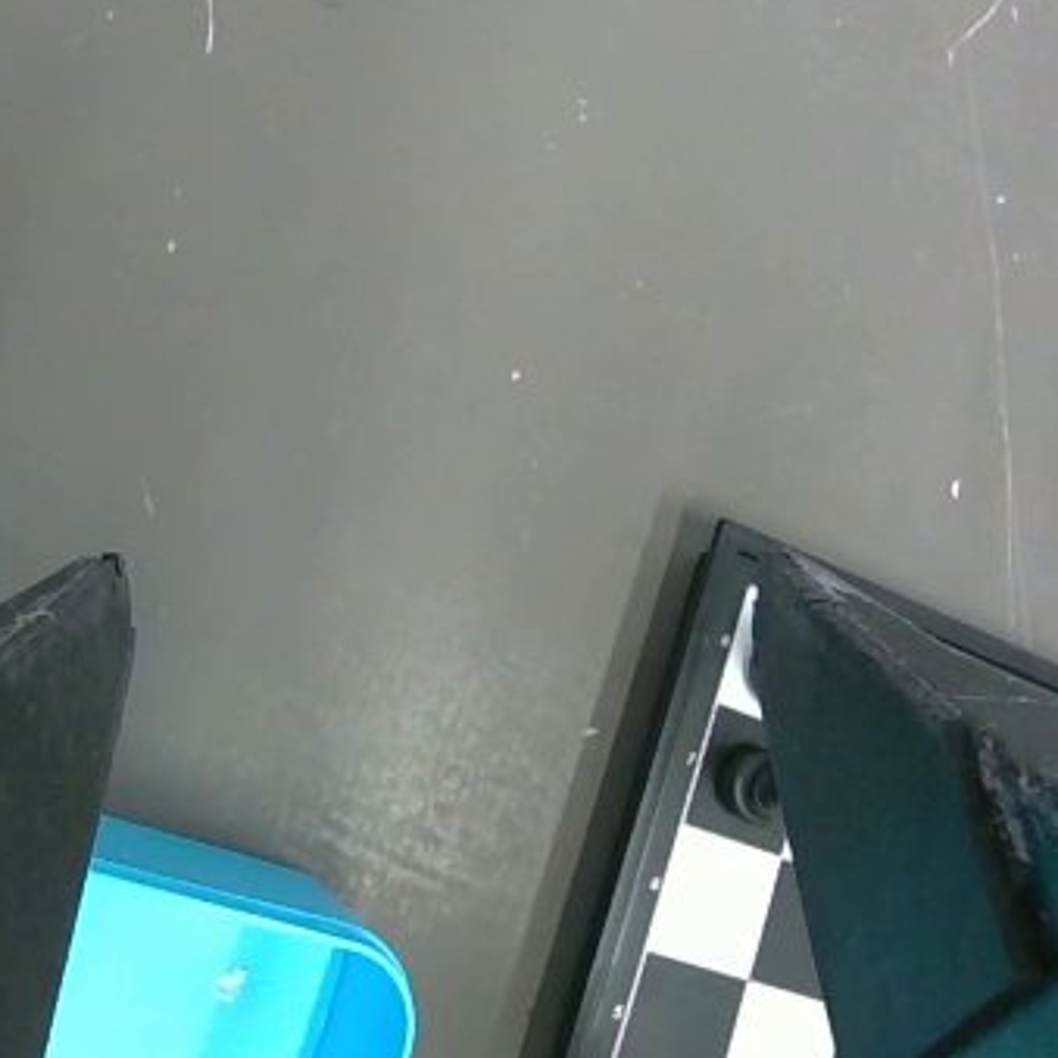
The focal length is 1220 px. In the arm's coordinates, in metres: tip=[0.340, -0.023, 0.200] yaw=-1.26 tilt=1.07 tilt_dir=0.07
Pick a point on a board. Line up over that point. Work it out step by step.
Board: pixel (663, 1037)
Spot straight below the gripper: (169, 598)
Offset right in the picture ≈ 0.135 m
Offset up in the picture ≈ -0.120 m
Picture right, in the arm's axes = (cos(yaw), sin(yaw)) = (cos(-1.26), sin(-1.26)) = (0.306, -0.952)
Picture up, in the arm's axes = (-sin(yaw), cos(yaw)) = (0.952, 0.306)
Move = offset right × picture right + offset up × picture up = 0.135 × (0.306, -0.952) + (-0.120) × (0.952, 0.306) = (-0.073, -0.165) m
Target = tip + move = (0.340, -0.023) + (-0.073, -0.165) = (0.267, -0.188) m
Distance to move = √((-0.073)² + (-0.165)²) = 0.180 m
Lined up already (within 0.02 m)? 0.180 ≥ 0.02, so no
